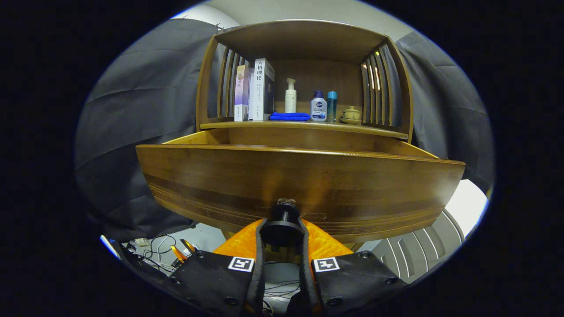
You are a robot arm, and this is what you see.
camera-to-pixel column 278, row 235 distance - 10.7 cm
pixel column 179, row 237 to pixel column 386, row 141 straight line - 129.6 cm
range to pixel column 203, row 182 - 14.4 cm
